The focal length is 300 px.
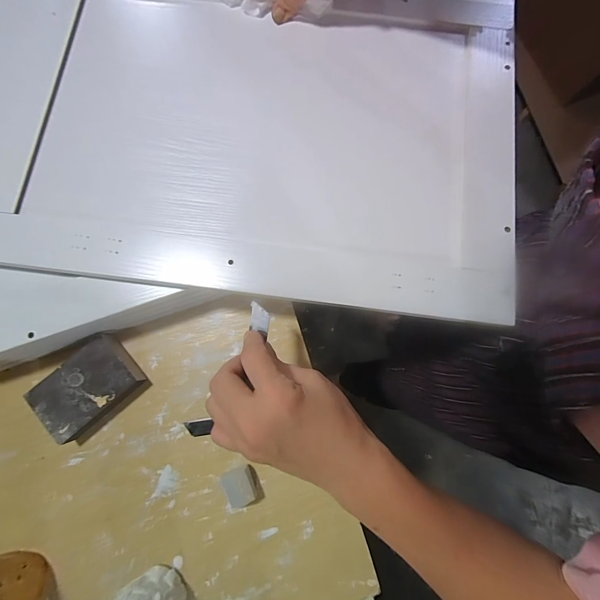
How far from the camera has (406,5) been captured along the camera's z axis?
34.6 centimetres

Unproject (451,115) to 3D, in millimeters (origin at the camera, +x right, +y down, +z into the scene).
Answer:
(168, -205, 335)

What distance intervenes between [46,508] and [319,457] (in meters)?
0.326

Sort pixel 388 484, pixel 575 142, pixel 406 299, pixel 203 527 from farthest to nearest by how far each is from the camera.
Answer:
pixel 575 142 > pixel 203 527 > pixel 406 299 > pixel 388 484

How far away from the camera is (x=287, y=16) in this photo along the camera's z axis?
341 mm

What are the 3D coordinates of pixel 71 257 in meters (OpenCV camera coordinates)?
(-0.218, -0.041, 0.287)

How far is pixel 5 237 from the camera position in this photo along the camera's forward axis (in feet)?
0.962

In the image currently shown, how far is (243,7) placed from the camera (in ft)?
1.128

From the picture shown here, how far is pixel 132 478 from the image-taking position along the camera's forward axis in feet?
1.066

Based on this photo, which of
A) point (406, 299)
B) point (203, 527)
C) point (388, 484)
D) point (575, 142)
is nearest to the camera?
point (388, 484)

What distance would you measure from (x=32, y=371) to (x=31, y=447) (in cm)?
8.3

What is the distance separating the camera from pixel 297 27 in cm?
34.5

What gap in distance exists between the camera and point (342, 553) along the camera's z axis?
0.312 meters

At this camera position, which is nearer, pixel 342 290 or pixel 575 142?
pixel 342 290

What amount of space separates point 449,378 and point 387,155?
0.350 meters

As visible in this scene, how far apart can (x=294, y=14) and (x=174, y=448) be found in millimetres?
502

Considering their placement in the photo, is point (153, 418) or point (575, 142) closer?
point (153, 418)

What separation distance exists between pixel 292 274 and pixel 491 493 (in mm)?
1418

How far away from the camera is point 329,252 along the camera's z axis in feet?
0.961

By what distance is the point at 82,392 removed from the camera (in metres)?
0.318

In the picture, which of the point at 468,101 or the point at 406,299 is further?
the point at 468,101

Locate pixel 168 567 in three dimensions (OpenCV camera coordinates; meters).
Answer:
(-0.134, 0.272, 0.307)

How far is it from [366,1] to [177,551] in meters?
0.632
